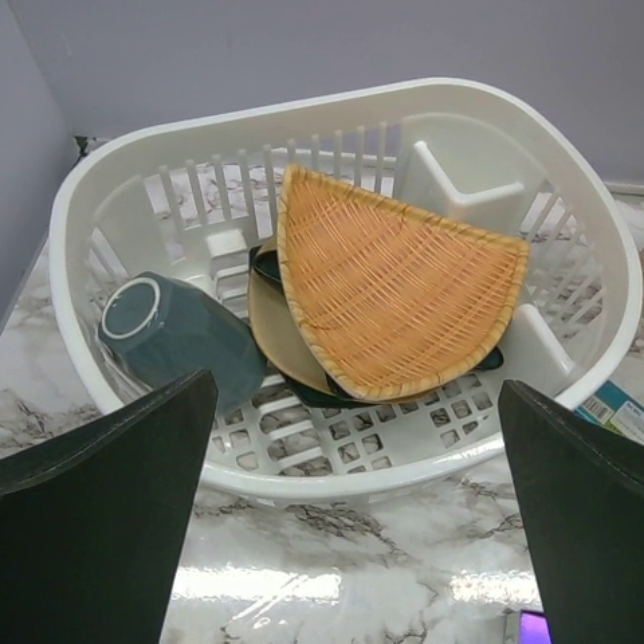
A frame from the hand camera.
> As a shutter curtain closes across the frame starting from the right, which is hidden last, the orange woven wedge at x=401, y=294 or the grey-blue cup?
the grey-blue cup
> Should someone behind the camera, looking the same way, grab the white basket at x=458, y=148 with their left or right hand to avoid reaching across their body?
right
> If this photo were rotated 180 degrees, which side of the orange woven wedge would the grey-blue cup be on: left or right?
right
